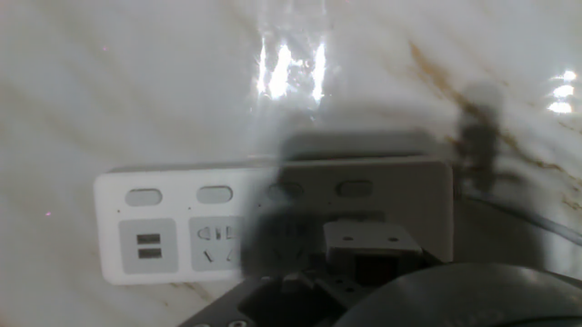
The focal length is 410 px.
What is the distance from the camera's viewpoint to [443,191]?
0.793 ft

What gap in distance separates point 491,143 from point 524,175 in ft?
0.103

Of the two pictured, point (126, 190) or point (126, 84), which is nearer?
point (126, 190)

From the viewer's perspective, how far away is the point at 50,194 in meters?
0.274

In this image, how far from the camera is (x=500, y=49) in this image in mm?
261

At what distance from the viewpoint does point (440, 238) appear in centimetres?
24.7

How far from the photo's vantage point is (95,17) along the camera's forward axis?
25.9 cm

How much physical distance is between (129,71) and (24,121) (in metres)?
0.077

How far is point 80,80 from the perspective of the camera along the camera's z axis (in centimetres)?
26.4

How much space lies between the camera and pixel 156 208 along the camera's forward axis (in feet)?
0.796

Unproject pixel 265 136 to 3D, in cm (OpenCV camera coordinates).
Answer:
(-2.1, -1.9, 26.9)

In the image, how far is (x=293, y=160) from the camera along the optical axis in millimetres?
271

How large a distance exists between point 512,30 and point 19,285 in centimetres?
36.7

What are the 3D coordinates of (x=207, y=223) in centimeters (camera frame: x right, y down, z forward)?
(-5.3, 3.5, 24.4)

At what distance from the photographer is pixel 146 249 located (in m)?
0.247

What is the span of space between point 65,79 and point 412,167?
0.223 metres

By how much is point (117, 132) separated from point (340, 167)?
5.77 inches

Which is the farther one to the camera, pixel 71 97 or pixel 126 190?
pixel 71 97

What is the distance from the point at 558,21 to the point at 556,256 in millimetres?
155

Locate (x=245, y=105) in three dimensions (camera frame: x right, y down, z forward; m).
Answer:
(-0.033, -0.039, 0.266)

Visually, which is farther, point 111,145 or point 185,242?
point 111,145
